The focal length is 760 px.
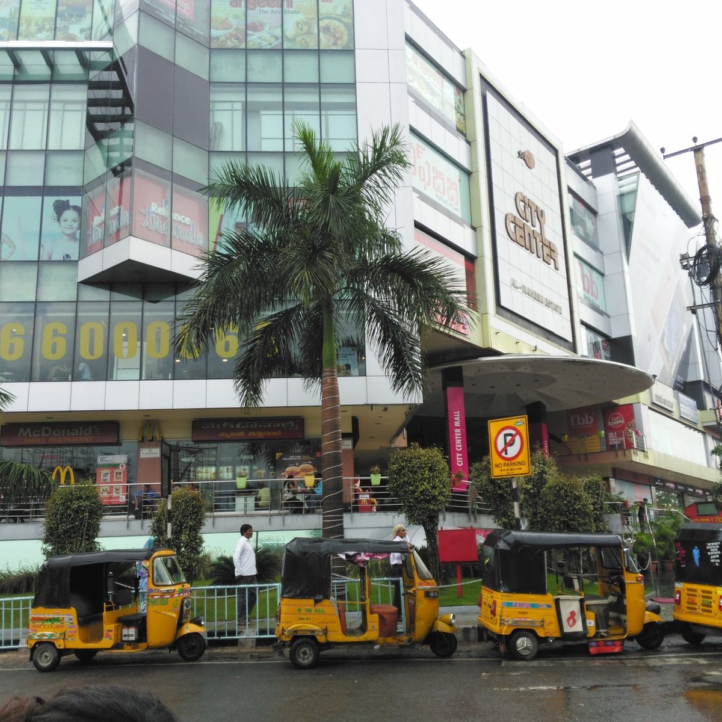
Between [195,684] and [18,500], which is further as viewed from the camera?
[18,500]

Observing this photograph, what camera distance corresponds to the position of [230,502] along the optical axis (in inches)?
946

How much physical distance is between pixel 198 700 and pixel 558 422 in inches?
1643

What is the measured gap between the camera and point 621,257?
49.9 meters

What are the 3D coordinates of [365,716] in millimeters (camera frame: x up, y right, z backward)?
(-3767, 48, -8023)

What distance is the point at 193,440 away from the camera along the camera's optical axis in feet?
92.2

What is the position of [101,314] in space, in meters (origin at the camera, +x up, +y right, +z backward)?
(1.61, -9.08, -26.45)

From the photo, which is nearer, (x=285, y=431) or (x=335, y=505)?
(x=335, y=505)

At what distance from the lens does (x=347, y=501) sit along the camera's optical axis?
25031 millimetres

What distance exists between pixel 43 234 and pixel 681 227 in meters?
53.4

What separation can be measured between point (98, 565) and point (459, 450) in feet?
73.2

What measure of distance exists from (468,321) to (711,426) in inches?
1586

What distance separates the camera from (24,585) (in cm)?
1877

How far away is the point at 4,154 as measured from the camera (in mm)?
27312

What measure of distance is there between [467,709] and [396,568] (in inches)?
166

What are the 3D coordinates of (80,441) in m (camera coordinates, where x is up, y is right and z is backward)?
(-2.90, -10.12, -27.34)

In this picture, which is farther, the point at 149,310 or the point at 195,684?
the point at 149,310

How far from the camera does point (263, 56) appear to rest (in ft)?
95.6

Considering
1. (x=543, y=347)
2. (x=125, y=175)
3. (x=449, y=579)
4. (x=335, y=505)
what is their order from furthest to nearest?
(x=543, y=347) > (x=125, y=175) > (x=449, y=579) > (x=335, y=505)

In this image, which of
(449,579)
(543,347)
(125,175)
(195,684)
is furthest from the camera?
(543,347)

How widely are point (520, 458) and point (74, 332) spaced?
18.7 meters

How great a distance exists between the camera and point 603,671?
33.7ft

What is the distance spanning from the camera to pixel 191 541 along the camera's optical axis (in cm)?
1753
